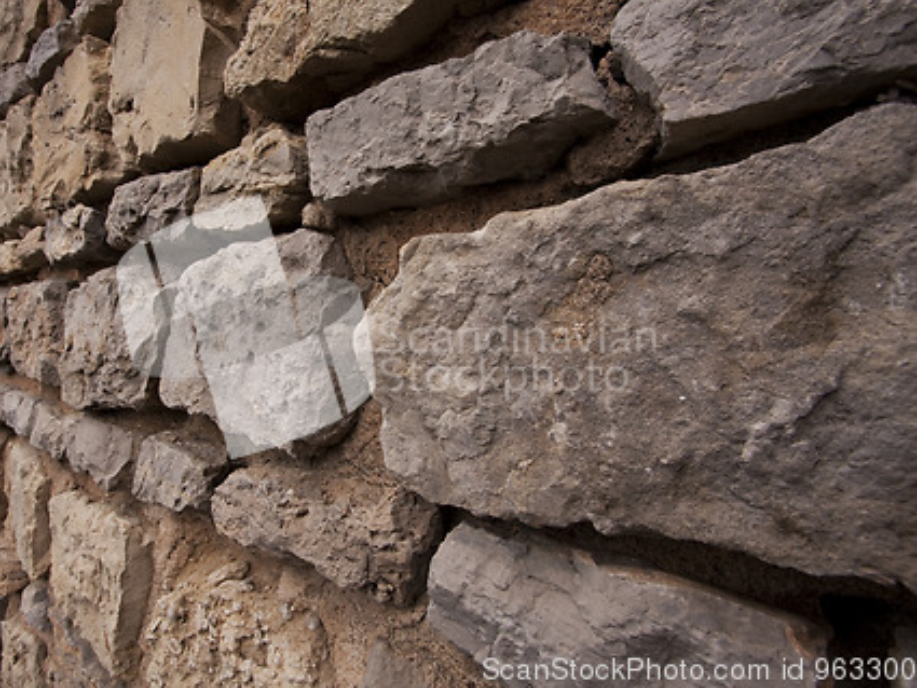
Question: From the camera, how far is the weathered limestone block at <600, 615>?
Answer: About 44.0cm

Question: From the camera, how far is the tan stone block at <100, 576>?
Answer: About 88.2cm

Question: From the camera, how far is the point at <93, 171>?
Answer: About 94.0cm

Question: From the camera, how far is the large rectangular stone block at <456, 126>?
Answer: About 50.5cm

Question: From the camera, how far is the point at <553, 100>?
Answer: About 46.2cm

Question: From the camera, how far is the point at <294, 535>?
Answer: About 63.2cm

